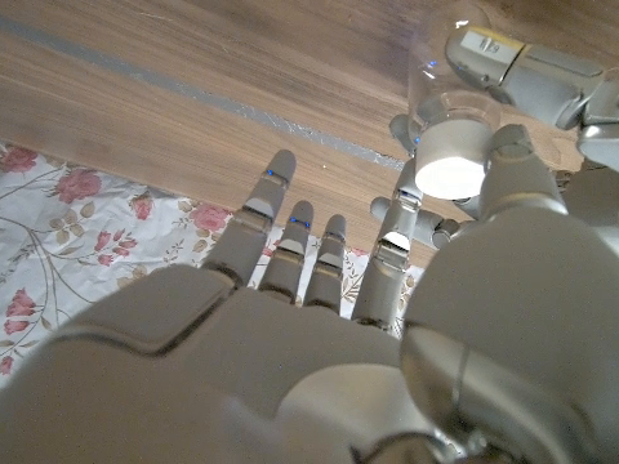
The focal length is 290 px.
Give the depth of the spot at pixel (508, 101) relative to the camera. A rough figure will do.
about 11 centimetres
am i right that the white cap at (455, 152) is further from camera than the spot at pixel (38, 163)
no
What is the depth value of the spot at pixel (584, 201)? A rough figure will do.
about 14 centimetres
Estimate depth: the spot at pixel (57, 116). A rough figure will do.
about 42 centimetres
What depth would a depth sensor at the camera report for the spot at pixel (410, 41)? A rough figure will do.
about 21 centimetres
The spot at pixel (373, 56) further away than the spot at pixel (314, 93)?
no
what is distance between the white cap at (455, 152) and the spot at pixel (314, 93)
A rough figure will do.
about 19 centimetres
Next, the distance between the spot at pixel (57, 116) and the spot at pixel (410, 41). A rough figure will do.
about 44 centimetres
